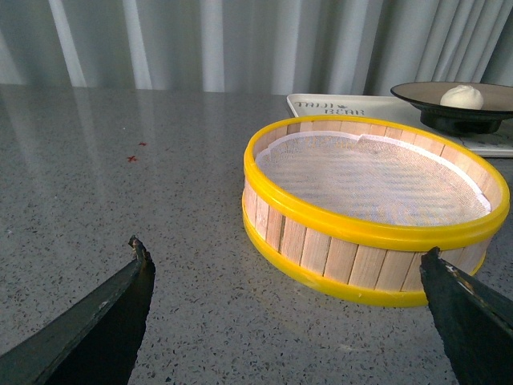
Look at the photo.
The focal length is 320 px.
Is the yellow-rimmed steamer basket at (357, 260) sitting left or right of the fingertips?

right

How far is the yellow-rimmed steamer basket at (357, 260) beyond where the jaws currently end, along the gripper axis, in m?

0.082

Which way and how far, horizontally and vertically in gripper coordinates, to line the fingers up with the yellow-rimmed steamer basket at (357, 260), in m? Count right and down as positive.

0.057, 0.070

